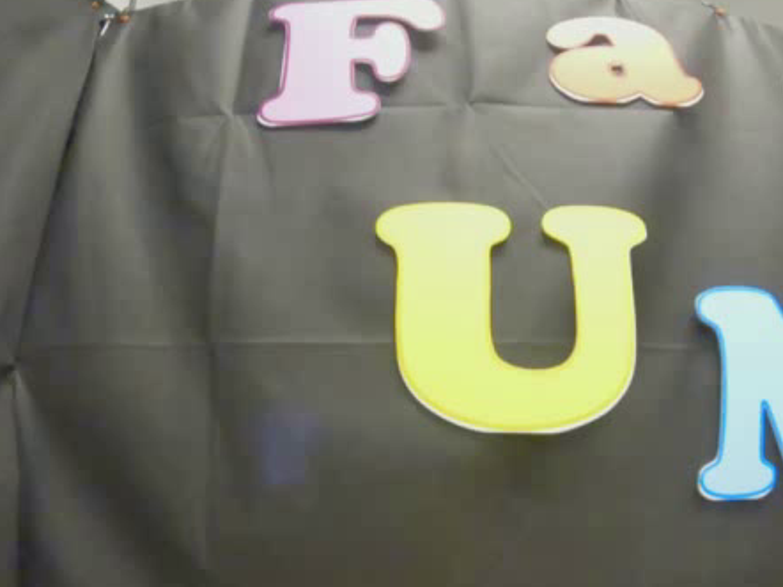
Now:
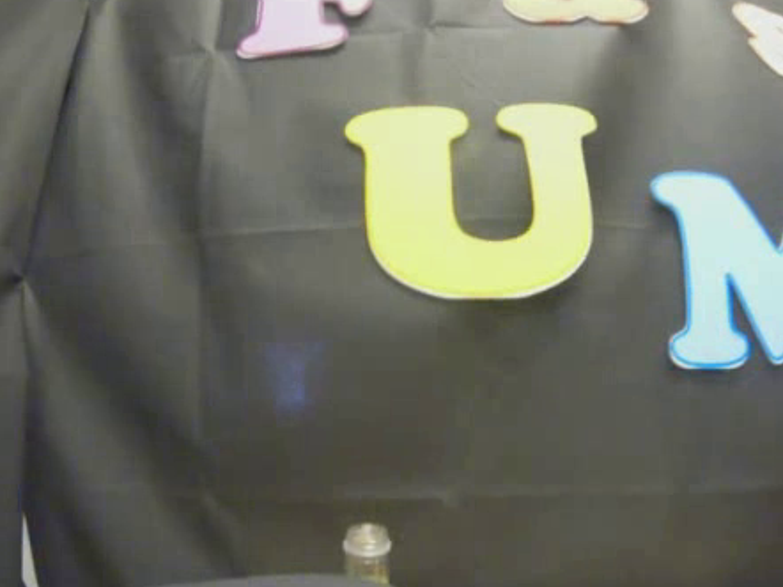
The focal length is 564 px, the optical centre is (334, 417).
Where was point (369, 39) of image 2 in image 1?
[403, 113]
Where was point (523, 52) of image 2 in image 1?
[570, 138]
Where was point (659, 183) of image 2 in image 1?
[704, 300]
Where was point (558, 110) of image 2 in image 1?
[608, 215]
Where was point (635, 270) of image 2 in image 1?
[670, 395]
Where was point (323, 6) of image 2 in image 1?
[354, 68]
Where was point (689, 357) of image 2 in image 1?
[717, 488]
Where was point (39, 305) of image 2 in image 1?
[33, 401]
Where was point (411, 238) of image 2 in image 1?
[445, 362]
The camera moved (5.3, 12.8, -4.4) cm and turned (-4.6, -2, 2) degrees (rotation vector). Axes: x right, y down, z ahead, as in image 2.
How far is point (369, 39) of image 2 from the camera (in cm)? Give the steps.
Match in image 1: (403, 113)
Lens distortion: too large to triangulate
Depth by eye ≈ 72.5 cm
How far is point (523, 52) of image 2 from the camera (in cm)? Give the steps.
Match in image 1: (570, 138)
Lens distortion: too large to triangulate
Depth by eye ≈ 66.9 cm
